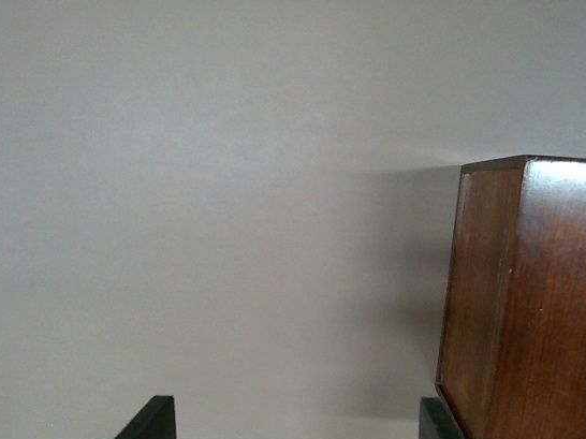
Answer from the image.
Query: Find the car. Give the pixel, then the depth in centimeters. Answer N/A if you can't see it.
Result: N/A
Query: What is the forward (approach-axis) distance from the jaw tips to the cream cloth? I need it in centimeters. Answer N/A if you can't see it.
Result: N/A
